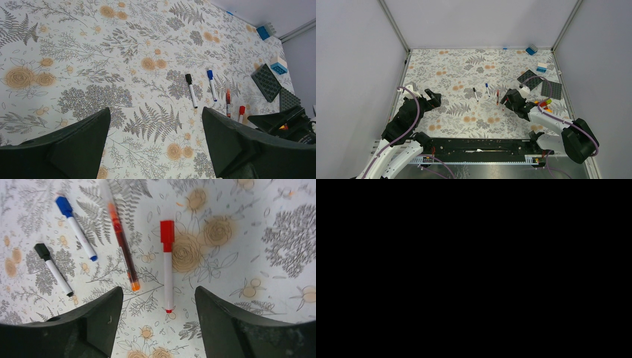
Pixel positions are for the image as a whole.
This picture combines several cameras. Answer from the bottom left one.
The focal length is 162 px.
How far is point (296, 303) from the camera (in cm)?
14.4
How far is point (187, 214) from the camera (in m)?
0.170
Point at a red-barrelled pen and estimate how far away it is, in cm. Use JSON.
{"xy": [122, 240], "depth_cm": 19.9}
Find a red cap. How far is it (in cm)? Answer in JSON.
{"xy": [167, 235], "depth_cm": 17.1}
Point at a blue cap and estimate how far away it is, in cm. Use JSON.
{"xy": [64, 205], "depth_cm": 22.6}
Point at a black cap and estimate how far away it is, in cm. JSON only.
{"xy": [42, 251], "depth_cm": 26.3}
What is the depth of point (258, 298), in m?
0.156
